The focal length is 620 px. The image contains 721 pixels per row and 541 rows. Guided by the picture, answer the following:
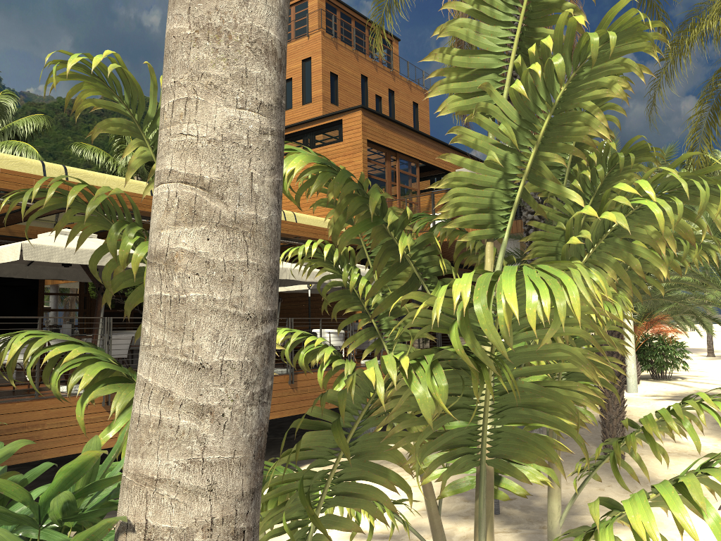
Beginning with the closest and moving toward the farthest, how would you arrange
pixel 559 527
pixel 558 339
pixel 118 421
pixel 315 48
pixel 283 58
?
1. pixel 283 58
2. pixel 118 421
3. pixel 558 339
4. pixel 559 527
5. pixel 315 48

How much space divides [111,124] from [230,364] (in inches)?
88.0

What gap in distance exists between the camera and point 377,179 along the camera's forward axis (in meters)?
18.4

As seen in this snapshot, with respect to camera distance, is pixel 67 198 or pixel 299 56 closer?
pixel 67 198

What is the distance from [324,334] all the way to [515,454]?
1059 centimetres

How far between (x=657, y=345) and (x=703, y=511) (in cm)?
3010

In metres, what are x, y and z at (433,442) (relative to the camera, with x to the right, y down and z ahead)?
(0.35, 0.87, 2.96)

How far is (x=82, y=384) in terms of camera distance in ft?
9.82

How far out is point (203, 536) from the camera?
168cm

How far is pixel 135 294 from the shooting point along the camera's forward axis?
11.4ft

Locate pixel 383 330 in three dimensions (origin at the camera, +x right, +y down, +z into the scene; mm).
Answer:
(200, 631, 5460)

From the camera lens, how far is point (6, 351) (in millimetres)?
3163

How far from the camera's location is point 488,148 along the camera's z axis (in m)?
3.38

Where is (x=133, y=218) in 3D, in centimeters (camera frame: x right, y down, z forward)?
(-427, -76, 1175)

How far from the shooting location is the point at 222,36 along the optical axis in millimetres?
1837

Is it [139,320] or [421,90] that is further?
[421,90]

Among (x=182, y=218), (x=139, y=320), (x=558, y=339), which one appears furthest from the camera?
(x=139, y=320)

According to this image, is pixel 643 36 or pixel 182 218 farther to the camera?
pixel 643 36

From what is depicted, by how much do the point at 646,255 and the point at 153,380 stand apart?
2.83m

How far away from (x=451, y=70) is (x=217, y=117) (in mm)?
2195

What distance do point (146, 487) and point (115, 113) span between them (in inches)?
1652

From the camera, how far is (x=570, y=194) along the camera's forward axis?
356cm

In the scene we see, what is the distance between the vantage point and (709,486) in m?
2.88
